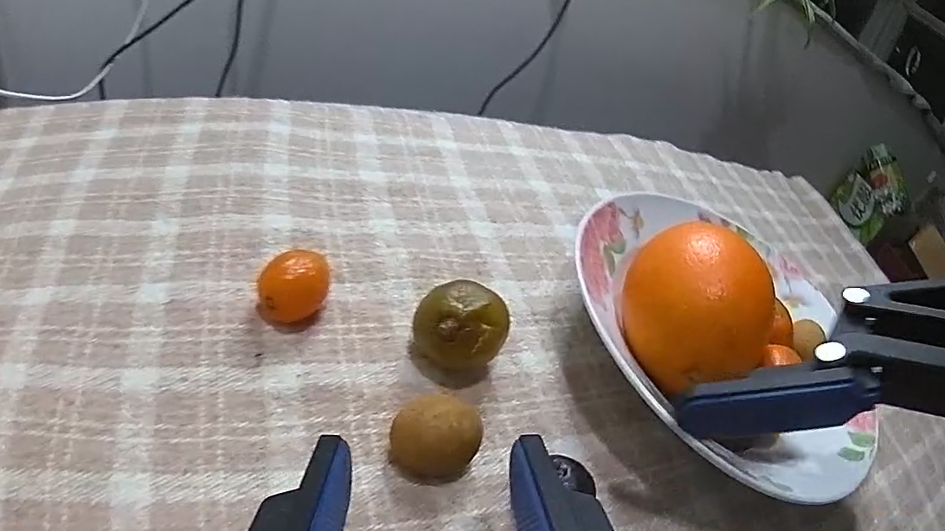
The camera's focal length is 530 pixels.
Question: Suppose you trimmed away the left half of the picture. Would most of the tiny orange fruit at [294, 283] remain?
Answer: no

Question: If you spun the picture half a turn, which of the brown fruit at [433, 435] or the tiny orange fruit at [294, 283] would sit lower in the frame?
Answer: the tiny orange fruit

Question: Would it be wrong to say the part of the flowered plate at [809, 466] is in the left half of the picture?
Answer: yes

